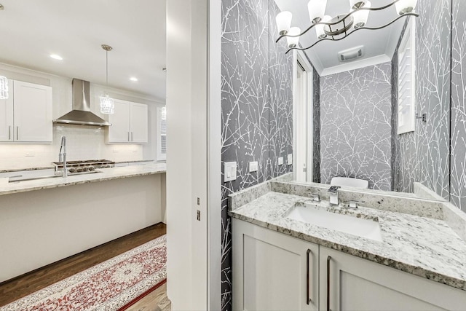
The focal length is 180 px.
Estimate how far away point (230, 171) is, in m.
1.119
